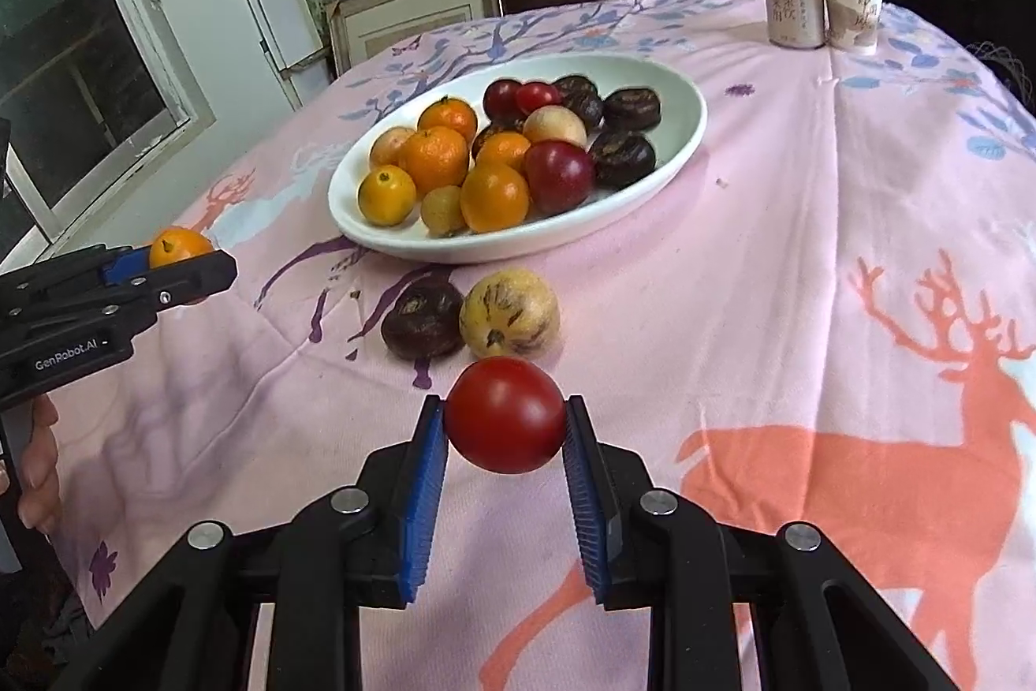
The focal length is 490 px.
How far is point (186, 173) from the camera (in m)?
1.17
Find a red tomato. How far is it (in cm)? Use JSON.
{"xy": [504, 410], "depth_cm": 10.8}
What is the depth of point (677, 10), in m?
0.52
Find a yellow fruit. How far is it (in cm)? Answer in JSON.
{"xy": [509, 314], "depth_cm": 18.9}
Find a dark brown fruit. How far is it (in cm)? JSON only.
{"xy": [631, 107], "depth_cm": 29.8}
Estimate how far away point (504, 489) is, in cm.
16.4
